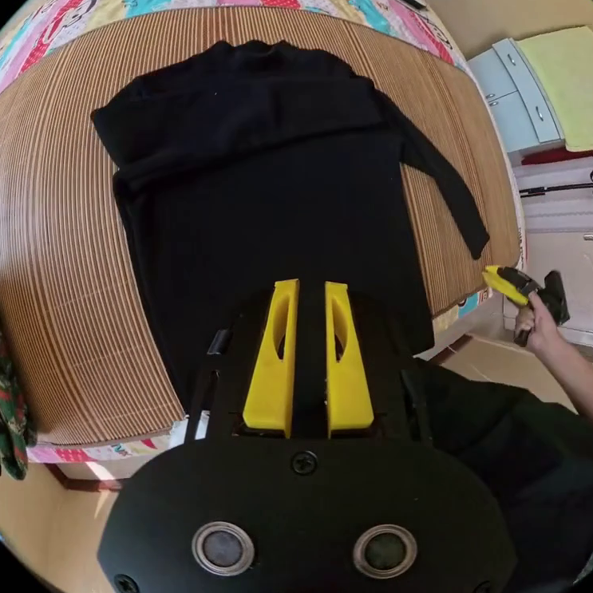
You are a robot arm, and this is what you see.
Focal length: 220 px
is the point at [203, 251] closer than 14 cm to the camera No.
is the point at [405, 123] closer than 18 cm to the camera No.
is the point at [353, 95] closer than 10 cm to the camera No.
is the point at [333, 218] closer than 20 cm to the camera No.
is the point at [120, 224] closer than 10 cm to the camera No.
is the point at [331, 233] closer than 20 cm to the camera No.
